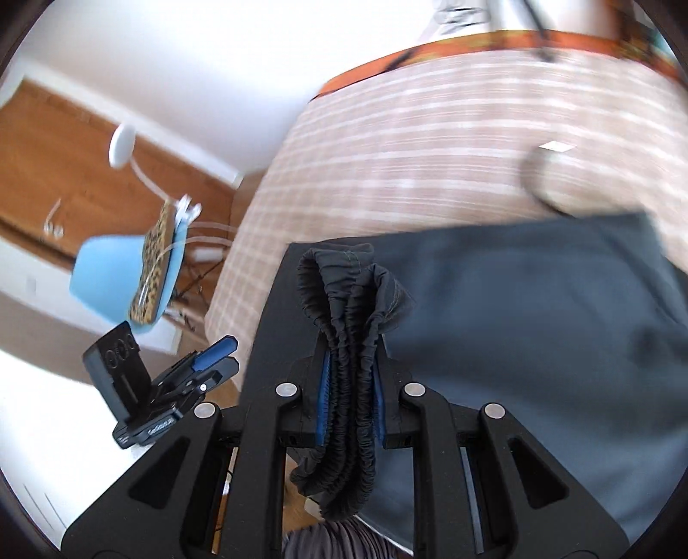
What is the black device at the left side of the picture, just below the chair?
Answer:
It looks like another robotic gripper, with a blue pad on one of its fingers.
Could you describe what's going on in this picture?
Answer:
A black gripper is holding up a bunched, gathered part of a dark garment that lies spread on a surface with a pale checked cover. A second gripper is visible on the left. Behind it, the tilted view shows a light blue chair, a brown wooden surface and white walls.
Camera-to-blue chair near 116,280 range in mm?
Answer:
734 millimeters.
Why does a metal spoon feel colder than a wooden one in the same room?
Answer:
Metal conducts heat away from your hand faster than wood does, so it feels colder even at the same temperature.
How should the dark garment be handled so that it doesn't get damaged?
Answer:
Hold it with a gentle but secure grip and lift it slowly so the gathered fabric isn't overstretched or snagged.
